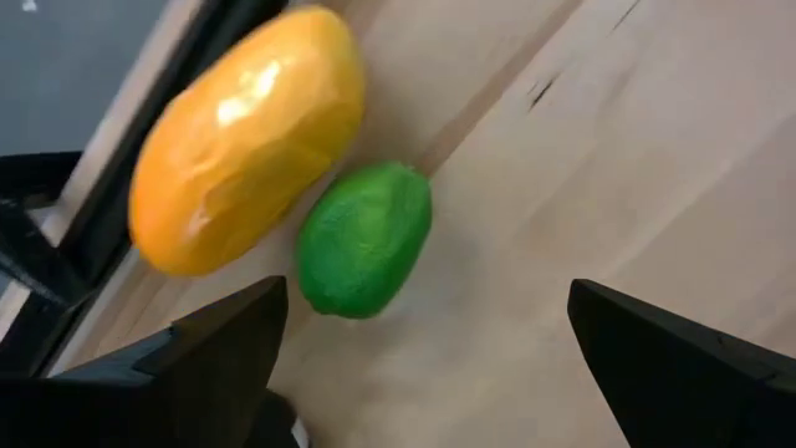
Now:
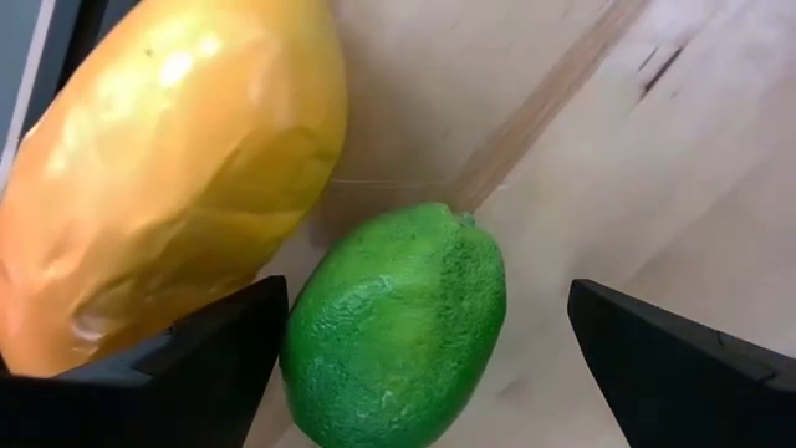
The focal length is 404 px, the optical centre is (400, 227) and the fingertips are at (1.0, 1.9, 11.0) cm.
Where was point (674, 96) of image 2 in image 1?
[550, 105]
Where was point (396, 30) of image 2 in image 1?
[392, 59]
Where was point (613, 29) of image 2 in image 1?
[517, 67]
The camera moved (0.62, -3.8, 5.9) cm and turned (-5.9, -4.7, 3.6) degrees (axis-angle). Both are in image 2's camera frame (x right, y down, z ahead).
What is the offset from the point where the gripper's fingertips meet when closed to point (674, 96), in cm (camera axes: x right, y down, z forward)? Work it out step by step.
Match in image 1: (550, 105)
Lens distortion: small
Without the rotation = (550, 105) rotated by (5.9, 4.7, -3.6) degrees = (586, 42)
Shift in x = 586 - 674 = -88 px
Pixels from centre = 586 - 400 = 186 px
Depth = (focal length · move right - pixels from centre · move ahead) / shift = (404 · 0.62 - 186 · 5.9) / (-88) = (250.48 - 1097.4) / (-88) = -846.92 / (-88) = 9.6 cm
Right of the camera = (x - centre x) · depth / focal length = (674 - 400) · 9.6 / 404 = 6.5 cm
Down from the camera = (y - centre y) · depth / focal length = (96 - 227) · 9.6 / 404 = -3.1 cm
Offset = (right, down, depth) - fingertips = (6.5, -3.1, 9.6) - (1.0, 1.9, 11.0) = (5.5, -5.0, -1.4) cm
Between the fingers? no
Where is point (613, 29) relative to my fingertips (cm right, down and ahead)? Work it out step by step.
Match in image 1: (517, 67)
Lens distortion: small
Without the rotation = (517, 67) rotated by (5.9, 4.7, -3.6) degrees = (548, 2)
Shift in x = 548 - 613 = -65 px
Pixels from centre = 548 - 400 = 148 px
Depth = (focal length · move right - pixels from centre · move ahead) / shift = (404 · 0.62 - 148 · 5.9) / (-65) = (250.48 - 873.2) / (-65) = -622.72 / (-65) = 9.6 cm
Right of the camera = (x - centre x) · depth / focal length = (613 - 400) · 9.6 / 404 = 5.1 cm
Down from the camera = (y - centre y) · depth / focal length = (29 - 227) · 9.6 / 404 = -4.7 cm
Offset = (right, down, depth) - fingertips = (5.1, -4.7, 9.6) - (1.0, 1.9, 11.0) = (4.1, -6.6, -1.4) cm
Between the fingers? no
